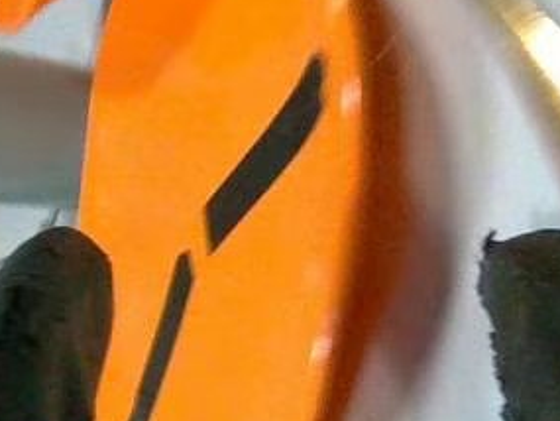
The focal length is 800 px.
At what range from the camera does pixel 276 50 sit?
213 millimetres

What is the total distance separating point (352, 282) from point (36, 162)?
0.230m

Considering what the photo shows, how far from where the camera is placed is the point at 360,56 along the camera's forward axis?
17.1cm

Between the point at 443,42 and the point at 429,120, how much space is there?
15 mm

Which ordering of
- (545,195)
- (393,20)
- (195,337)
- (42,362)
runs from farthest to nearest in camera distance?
(195,337), (393,20), (545,195), (42,362)

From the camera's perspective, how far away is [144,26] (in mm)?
290

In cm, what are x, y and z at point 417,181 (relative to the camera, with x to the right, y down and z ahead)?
(2.6, -0.6, 15.6)

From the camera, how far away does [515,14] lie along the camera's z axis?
0.452 feet

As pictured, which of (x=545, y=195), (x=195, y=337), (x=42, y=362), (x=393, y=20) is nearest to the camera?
(x=42, y=362)

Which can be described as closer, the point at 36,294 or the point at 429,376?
the point at 36,294

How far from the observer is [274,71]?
0.698 feet

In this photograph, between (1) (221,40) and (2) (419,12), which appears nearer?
(2) (419,12)

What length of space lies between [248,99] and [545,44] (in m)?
0.109

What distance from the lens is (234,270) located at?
219 millimetres

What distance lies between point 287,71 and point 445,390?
0.310 ft

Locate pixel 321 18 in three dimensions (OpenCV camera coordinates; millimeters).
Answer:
(9, -43, 178)

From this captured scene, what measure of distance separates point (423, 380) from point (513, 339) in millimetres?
60

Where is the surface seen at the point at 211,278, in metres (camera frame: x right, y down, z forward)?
(-0.020, 0.019, 0.230)

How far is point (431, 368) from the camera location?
0.485ft

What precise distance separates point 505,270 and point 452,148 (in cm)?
5.7

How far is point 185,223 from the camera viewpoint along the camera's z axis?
0.827 feet

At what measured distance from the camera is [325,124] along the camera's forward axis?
0.559 ft
